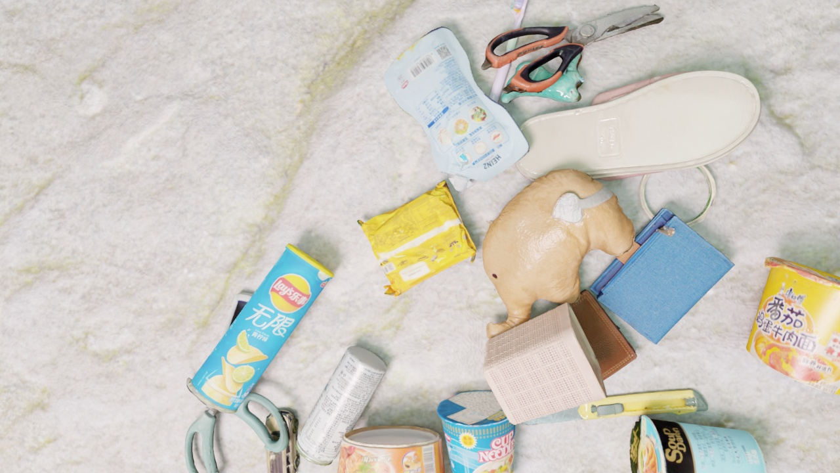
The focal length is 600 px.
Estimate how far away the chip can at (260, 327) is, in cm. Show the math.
Opposite edges: (311, 258), (206, 405)
Physical size parallel to the image plane ≈ 22.5 cm
Size in the image = √((311 − 206)² + (405 − 258)²) = 181 px
Distance from the camera = focal length × physical size ÷ size in the image = 600 × 22.5 ÷ 181 = 74.6 cm
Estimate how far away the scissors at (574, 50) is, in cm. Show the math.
Opposite edges: (486, 54), (662, 21)
Physical size parallel to the image plane ≈ 21.0 cm
Size in the image = √((662 − 486)² + (54 − 21)²) = 179 px
Distance from the camera = focal length × physical size ÷ size in the image = 600 × 21.0 ÷ 179 = 70.4 cm
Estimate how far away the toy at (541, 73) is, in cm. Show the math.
Opposite edges: (500, 97), (581, 96)
Physical size parallel to the image plane ≈ 9.7 cm
Size in the image = √((581 − 500)² + (97 − 96)²) = 81 px
Distance from the camera = focal length × physical size ÷ size in the image = 600 × 9.7 ÷ 81 = 71.9 cm
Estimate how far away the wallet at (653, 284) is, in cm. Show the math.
Opposite edges: (700, 235), (622, 319)
Physical size parallel to the image plane ≈ 13.5 cm
Size in the image = √((700 − 622)² + (319 − 235)²) = 115 px
Distance from the camera = focal length × physical size ÷ size in the image = 600 × 13.5 ÷ 115 = 70.4 cm
